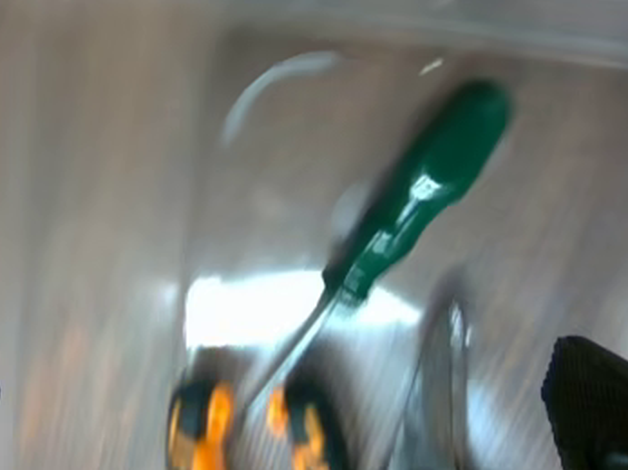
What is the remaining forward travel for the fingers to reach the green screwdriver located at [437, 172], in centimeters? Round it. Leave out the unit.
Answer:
7
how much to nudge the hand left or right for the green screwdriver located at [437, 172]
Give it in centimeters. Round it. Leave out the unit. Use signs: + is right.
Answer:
+5
